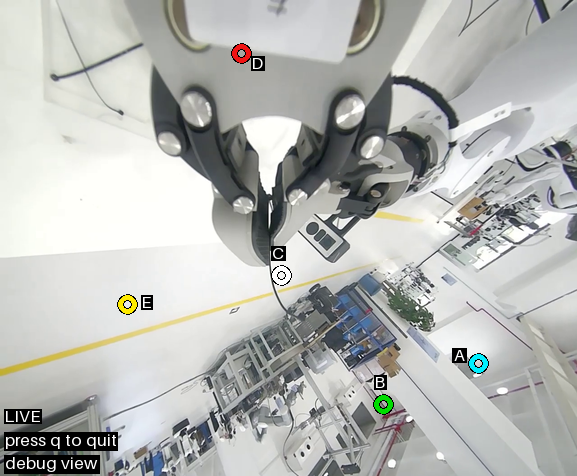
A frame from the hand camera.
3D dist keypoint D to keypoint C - 2.59 metres
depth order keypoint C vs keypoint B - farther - Keypoint B
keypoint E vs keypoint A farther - Keypoint A
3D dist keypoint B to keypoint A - 2.55 metres
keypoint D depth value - 0.05 metres
